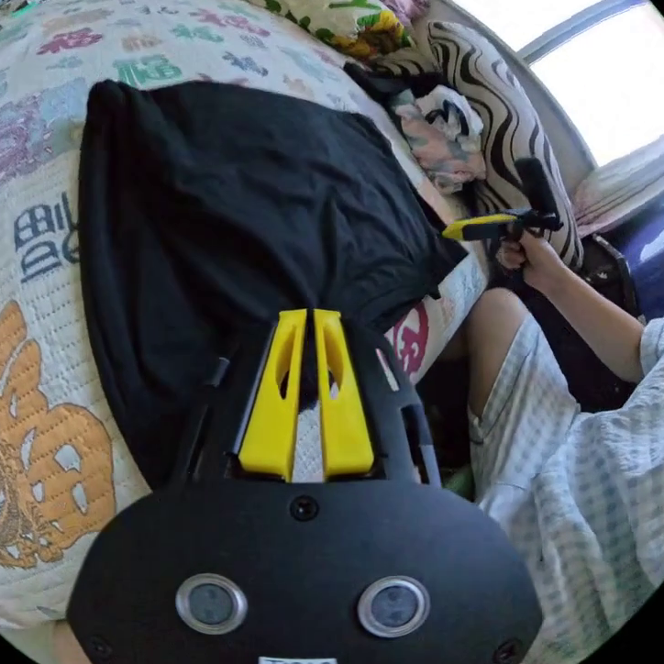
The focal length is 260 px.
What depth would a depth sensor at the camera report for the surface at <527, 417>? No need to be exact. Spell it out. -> thirty-one centimetres
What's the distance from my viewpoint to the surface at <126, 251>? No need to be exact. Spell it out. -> thirteen centimetres
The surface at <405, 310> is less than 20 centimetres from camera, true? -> no
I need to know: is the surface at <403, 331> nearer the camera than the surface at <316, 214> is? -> no
